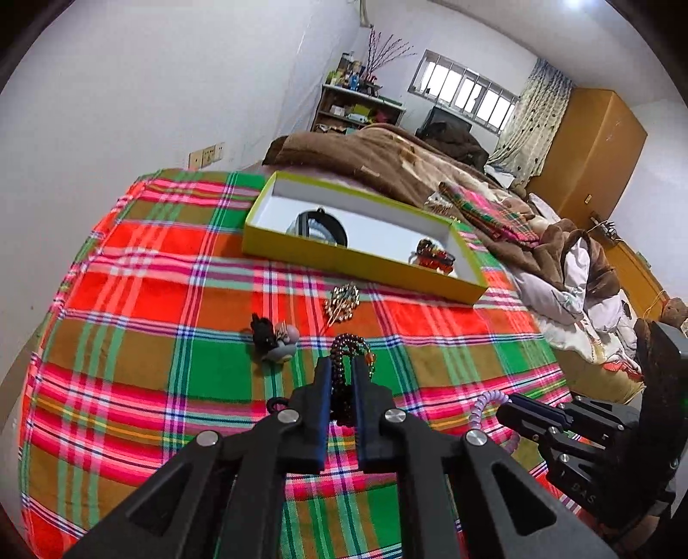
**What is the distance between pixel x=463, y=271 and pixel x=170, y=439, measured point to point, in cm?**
36.3 centimeters.

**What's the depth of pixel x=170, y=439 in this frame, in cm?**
11.5 centimeters.

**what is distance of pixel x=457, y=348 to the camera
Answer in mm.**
239 millimeters.

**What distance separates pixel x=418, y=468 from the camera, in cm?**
5.6 centimeters.

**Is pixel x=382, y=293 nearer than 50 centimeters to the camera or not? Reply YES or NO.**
YES.

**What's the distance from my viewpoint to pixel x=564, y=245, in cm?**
74.3 centimeters.

